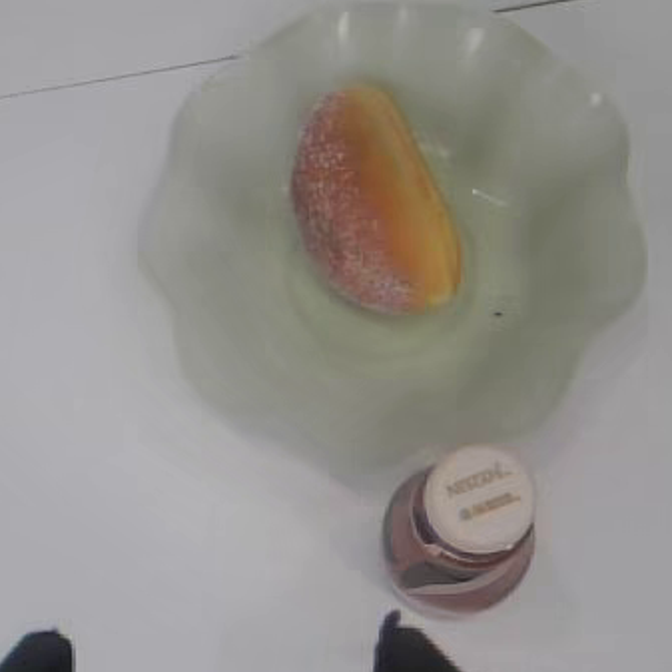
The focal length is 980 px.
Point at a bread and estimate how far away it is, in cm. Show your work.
Position in the image: (381, 236)
Edges: (319, 103), (414, 310)
Size in the image = √((414 - 319)² + (310 - 103)²) = 228 px
Physical size ≈ 10.6 cm
Distance from the camera = focal length × physical size / size in the image = 980 × 10.6 / 228 = 45.6 cm
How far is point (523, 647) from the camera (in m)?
0.43
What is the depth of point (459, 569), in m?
0.33
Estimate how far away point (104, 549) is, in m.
0.48
